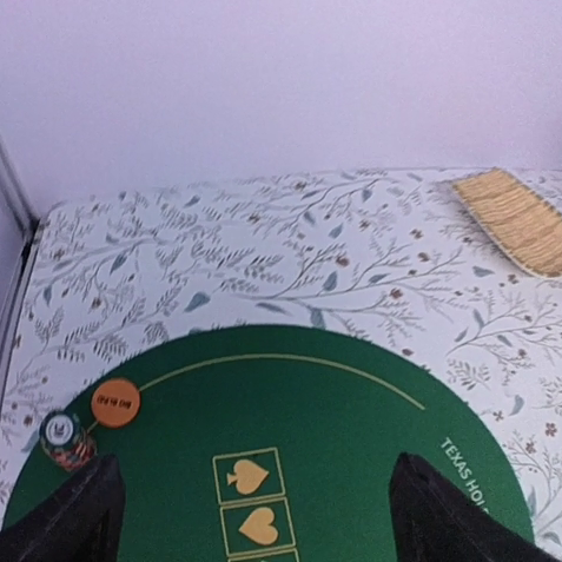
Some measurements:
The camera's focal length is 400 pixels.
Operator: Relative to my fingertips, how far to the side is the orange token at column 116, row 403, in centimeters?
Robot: left: 13.2
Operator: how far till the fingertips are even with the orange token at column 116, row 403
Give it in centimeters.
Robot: 20.0
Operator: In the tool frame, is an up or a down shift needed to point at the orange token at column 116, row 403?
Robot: down
